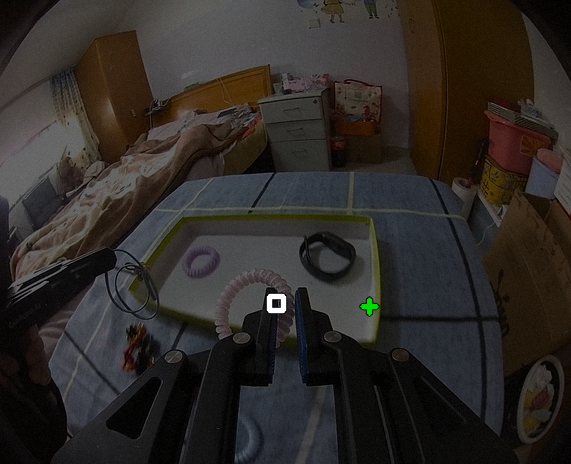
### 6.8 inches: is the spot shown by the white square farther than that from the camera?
no

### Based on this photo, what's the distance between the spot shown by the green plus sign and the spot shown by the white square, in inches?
about 5.0 inches

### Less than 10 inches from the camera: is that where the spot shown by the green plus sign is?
yes

